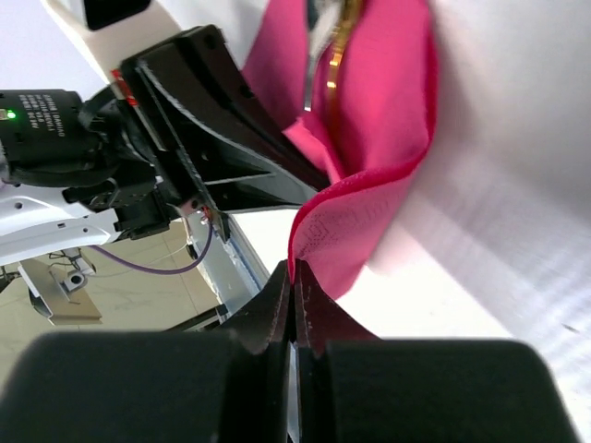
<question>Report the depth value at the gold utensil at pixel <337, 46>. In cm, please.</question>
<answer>About 15.4 centimeters.</answer>
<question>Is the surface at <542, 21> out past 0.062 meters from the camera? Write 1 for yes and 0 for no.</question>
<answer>1</answer>
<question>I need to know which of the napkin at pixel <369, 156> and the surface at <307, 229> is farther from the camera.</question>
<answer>The napkin at pixel <369, 156> is further.</answer>
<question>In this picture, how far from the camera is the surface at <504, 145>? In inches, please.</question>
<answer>Roughly 4.3 inches.</answer>
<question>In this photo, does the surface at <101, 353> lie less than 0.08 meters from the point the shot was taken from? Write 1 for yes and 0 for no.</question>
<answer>1</answer>
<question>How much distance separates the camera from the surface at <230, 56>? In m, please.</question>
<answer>The depth is 0.211 meters.</answer>
